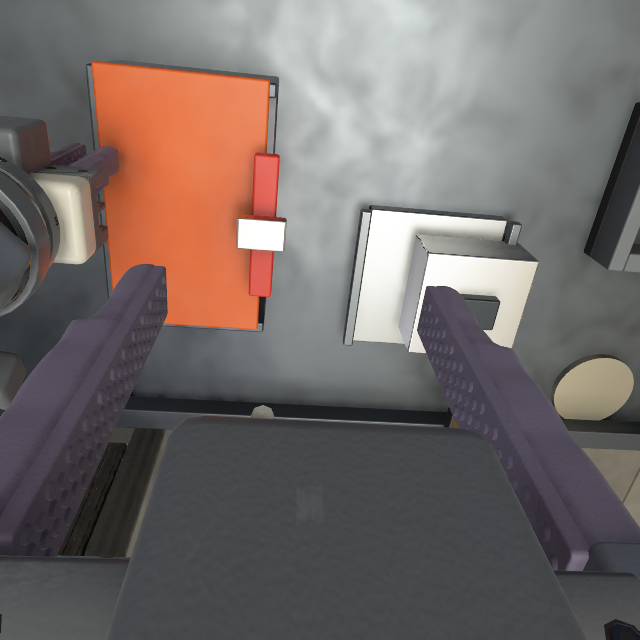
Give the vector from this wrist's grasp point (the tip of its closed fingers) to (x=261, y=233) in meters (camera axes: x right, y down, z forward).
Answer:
(-0.035, -0.056, 0.215)

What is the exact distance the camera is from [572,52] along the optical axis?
440 millimetres

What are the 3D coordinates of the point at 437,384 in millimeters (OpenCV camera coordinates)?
(132, 73, 593)

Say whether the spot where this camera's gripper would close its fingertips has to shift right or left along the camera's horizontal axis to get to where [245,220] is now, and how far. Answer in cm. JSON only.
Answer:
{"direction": "left", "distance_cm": 4.6}

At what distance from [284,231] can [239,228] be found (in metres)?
0.032

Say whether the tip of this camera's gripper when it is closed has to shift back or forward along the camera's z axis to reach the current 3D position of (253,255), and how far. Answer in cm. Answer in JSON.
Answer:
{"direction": "forward", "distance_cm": 23.4}

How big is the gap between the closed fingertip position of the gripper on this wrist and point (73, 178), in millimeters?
146

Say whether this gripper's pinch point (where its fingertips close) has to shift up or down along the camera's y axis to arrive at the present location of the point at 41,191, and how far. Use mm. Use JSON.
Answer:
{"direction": "up", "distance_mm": 50}

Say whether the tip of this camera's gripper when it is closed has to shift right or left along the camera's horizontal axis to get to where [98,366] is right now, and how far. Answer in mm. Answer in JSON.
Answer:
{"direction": "left", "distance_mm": 39}

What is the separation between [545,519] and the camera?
88 millimetres

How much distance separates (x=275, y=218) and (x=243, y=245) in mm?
31

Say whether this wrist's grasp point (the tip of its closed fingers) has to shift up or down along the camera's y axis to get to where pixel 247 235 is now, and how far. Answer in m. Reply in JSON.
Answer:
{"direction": "up", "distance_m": 0.055}

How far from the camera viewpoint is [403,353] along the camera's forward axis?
0.571 m

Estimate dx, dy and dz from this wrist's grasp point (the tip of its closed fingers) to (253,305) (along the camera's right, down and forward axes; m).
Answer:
(-0.048, -0.006, 0.275)

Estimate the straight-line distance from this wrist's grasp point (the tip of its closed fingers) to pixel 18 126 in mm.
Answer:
166

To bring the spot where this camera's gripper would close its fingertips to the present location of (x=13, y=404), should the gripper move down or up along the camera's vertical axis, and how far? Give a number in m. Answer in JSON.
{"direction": "down", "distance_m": 0.022}

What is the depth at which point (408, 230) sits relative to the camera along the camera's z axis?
0.490 m

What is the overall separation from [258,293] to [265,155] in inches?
4.19

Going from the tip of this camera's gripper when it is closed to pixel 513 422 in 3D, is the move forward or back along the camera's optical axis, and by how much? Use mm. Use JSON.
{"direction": "back", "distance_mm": 61}

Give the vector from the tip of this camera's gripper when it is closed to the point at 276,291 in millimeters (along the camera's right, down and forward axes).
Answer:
(-36, -22, 361)
